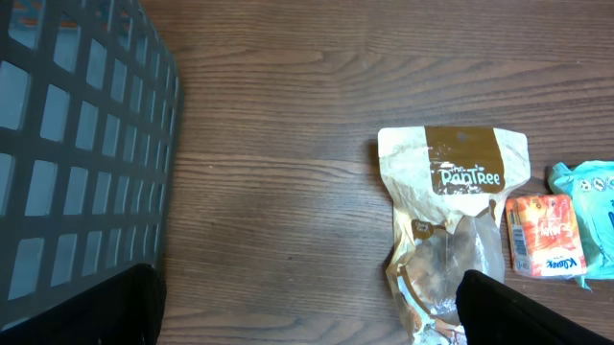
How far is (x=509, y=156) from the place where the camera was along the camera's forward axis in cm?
28.4

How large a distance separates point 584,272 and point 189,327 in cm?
38.1

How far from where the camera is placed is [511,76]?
338 millimetres

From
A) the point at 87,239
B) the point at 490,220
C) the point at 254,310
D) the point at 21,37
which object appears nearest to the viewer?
the point at 21,37

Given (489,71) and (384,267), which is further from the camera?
(489,71)

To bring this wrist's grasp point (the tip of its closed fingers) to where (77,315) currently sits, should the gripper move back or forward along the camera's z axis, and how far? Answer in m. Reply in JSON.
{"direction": "back", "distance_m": 0.031}

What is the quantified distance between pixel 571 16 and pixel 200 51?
416mm

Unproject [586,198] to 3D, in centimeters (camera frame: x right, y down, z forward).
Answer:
(26.4, 2.4, 29.3)

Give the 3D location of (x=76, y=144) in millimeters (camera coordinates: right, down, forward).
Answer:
(-124, -16, 165)

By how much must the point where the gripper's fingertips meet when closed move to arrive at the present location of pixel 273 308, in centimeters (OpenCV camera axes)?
(-3.4, 10.3, 22.0)

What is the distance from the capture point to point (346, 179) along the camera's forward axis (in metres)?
0.328

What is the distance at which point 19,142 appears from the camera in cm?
13.1

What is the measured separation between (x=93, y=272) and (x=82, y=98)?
0.106 metres

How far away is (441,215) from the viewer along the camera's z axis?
0.907 feet

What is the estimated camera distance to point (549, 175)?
323mm

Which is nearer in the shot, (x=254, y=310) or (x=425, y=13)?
(x=254, y=310)

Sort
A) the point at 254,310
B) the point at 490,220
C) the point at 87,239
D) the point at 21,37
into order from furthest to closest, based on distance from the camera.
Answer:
the point at 254,310 > the point at 490,220 > the point at 87,239 > the point at 21,37

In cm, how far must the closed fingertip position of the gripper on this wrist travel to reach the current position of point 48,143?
14.1

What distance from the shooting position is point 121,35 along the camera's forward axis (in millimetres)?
201

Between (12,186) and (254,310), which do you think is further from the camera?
(254,310)

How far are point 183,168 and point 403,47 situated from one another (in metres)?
0.275

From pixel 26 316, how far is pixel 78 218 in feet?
0.164

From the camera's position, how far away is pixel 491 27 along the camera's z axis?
346 millimetres

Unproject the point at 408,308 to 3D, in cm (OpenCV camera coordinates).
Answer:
(8.6, 11.7, 26.8)

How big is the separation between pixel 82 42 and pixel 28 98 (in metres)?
0.048

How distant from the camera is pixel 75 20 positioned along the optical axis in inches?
6.17

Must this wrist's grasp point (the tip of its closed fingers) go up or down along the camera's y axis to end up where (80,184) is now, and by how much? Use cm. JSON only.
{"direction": "up", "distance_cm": 2.8}
